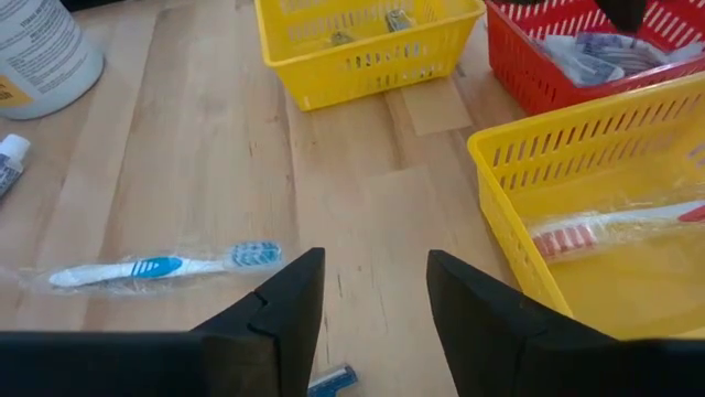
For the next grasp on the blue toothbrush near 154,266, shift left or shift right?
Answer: left
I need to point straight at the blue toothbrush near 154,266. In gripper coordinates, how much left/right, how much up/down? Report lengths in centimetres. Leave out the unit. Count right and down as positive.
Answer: -13.0, +6.0
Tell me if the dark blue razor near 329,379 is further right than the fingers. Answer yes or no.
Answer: No
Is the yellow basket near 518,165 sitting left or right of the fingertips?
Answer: right
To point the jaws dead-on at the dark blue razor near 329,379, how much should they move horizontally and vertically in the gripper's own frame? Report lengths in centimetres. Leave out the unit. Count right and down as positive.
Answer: -2.0, +8.6
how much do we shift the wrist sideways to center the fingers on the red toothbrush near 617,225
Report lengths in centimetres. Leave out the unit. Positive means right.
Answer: +12.4
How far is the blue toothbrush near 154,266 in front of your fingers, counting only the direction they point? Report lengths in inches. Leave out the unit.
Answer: 3.8
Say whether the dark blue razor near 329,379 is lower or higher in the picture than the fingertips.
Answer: Lower
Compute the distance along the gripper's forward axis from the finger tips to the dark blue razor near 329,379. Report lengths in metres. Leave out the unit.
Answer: 0.035
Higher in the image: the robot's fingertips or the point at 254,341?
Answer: The robot's fingertips
